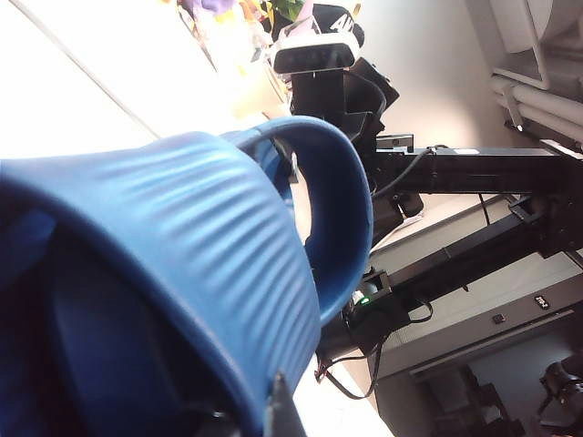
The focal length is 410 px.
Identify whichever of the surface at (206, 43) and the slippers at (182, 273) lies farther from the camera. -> That's the surface at (206, 43).
